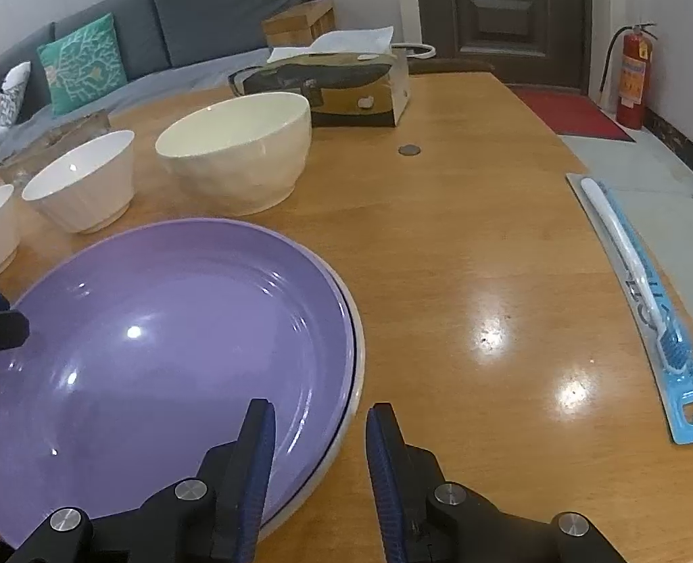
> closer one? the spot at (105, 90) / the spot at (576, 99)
spot at (105, 90)
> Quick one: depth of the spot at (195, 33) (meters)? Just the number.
1.37
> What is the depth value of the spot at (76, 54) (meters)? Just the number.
1.28
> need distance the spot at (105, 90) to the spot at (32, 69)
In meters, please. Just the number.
0.51
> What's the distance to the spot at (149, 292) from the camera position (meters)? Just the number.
0.23
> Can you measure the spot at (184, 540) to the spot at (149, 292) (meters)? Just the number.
0.19
